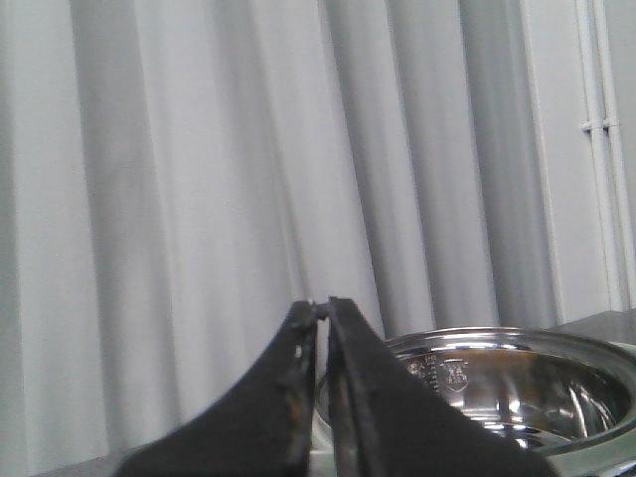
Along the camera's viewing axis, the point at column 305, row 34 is 75cm out.
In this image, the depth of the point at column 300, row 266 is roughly 75cm.
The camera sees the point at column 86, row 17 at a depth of 66cm.
